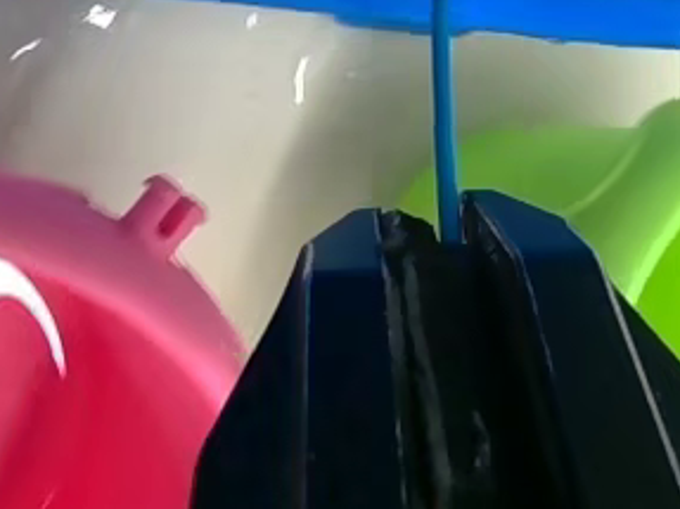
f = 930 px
[request] Which is nearest the camera out of the spot at pixel column 645, row 389 and the spot at pixel column 58, row 379?
Options: the spot at pixel column 58, row 379 | the spot at pixel column 645, row 389
[reply] the spot at pixel column 645, row 389
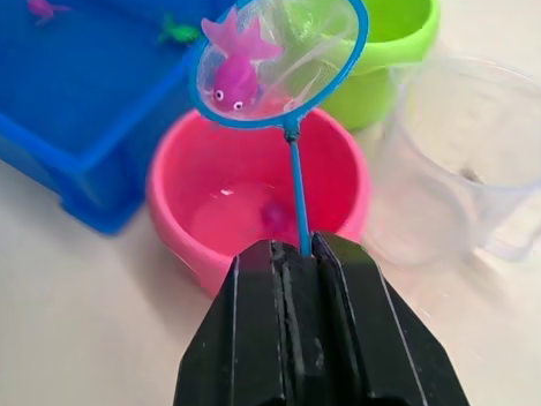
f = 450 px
[request] Which is nearest the camera out of the pink fish at column 234, row 65 and the pink bucket at column 253, row 196?
Options: the pink fish | the pink bucket
[reply] the pink fish
